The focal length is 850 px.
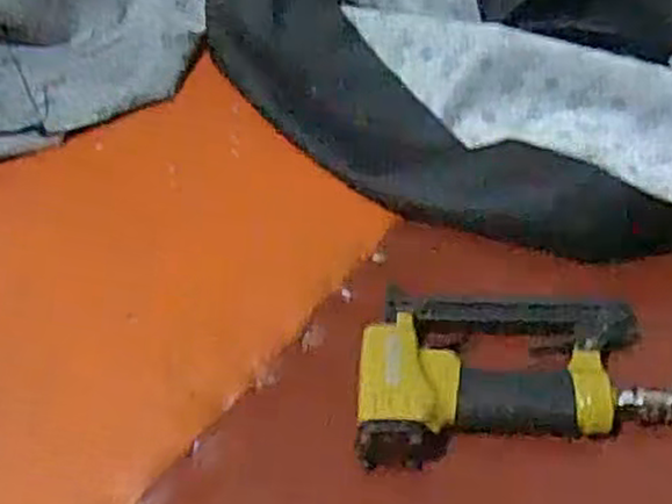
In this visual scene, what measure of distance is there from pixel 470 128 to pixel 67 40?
37.6 centimetres

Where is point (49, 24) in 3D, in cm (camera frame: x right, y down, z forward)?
(-25.9, -20.6, 77.8)

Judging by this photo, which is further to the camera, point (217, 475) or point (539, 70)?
point (539, 70)

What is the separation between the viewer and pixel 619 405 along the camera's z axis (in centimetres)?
56.6

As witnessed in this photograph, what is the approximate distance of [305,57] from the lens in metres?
0.79

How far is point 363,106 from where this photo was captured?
30.04 inches

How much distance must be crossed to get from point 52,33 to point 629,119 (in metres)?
0.52

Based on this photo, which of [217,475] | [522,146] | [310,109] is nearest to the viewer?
[217,475]

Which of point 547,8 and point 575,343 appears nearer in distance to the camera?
point 575,343

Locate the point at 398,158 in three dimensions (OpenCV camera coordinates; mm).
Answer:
(54, -80, 732)

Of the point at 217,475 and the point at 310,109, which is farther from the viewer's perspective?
the point at 310,109

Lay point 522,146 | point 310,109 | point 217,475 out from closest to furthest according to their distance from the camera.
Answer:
point 217,475, point 522,146, point 310,109

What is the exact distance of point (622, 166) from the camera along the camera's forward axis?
712 mm

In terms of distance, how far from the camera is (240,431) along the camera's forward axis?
59.1 centimetres

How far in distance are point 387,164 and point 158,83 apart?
0.769ft

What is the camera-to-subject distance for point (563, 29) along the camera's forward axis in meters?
0.76

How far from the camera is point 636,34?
2.538 feet

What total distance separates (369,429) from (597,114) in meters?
0.36

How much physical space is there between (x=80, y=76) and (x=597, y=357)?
1.679 feet

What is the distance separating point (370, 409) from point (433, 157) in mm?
266

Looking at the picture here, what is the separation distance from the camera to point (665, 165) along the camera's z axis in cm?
70.9

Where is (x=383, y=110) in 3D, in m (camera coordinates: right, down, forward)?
(0.043, -0.127, 0.763)

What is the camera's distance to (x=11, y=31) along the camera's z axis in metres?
0.77
